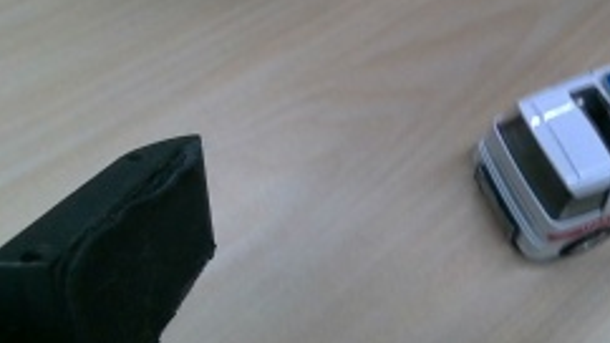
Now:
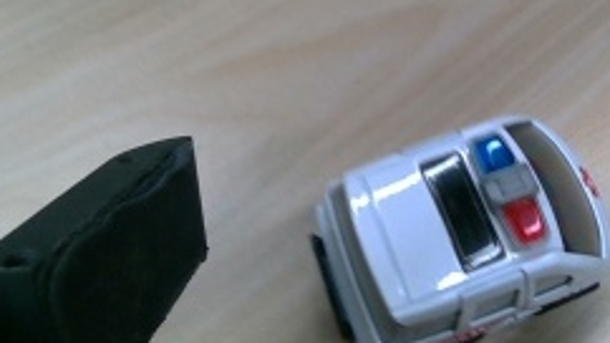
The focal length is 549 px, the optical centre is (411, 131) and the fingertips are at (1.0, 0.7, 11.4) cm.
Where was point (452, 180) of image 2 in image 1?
[595, 101]
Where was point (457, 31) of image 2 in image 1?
[552, 24]
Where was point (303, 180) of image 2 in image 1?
[454, 134]
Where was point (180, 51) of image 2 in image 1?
[342, 49]
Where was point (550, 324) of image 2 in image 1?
out of view
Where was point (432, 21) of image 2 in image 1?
[532, 18]
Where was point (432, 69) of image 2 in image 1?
[536, 53]
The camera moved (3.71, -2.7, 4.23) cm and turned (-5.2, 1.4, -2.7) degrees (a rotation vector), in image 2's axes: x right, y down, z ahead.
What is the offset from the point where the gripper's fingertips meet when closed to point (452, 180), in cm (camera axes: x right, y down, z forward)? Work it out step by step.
Match in image 1: (595, 101)
Lens distortion: small
Corrected for the turn = (595, 101) rotated by (5.2, -1.4, 2.7) degrees = (584, 60)
Parallax in x = 584 − 452 = 132 px
Pixels from centre = 584 − 411 = 173 px
Depth = (focal length × move right − pixels from centre × move ahead) ÷ parallax = (549 × 3.71 − 173 × 4.23) ÷ 132 = (2036.79 − 731.79) ÷ 132 = 1305 ÷ 132 = 9.9 cm
Right of the camera = (x − centre x) × depth ÷ focal length = (452 − 411) × 9.9 ÷ 549 = 0.7 cm
Down from the camera = (y − centre y) × depth ÷ focal length = (180 − 131) × 9.9 ÷ 549 = 0.9 cm
From the fingertips = (right, down, depth) − fingertips = (0.7, 0.9, 9.9) − (1.0, 0.7, 11.4) = (-0.3, 0.2, -1.5) cm
Between the fingers? yes
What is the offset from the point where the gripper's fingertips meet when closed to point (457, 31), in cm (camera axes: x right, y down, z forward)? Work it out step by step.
Match in image 1: (552, 24)
Lens distortion: small
Corrected for the turn = (552, 24) rotated by (5.2, -1.4, 2.7) degrees = (547, -21)
Parallax in x = 547 − 457 = 90 px
Pixels from centre = 547 − 411 = 136 px
Depth = (focal length × move right − pixels from centre × move ahead) ÷ parallax = (549 × 3.71 − 136 × 4.23) ÷ 90 = (2036.79 − 575.28) ÷ 90 = 1461.51 ÷ 90 = 16.2 cm
Right of the camera = (x − centre x) × depth ÷ focal length = (457 − 411) × 16.2 ÷ 549 = 1.4 cm
Down from the camera = (y − centre y) × depth ÷ focal length = (31 − 131) × 16.2 ÷ 549 = -3.0 cm
From the fingertips = (right, down, depth) − fingertips = (1.4, -3.0, 16.2) − (1.0, 0.7, 11.4) = (0.4, -3.7, 4.8) cm
Between the fingers? no
